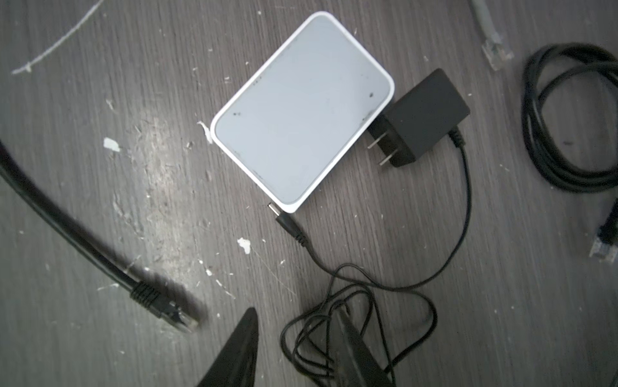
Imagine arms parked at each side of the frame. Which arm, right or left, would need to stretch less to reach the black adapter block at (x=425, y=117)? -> right
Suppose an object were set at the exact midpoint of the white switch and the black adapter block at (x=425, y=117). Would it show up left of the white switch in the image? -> no
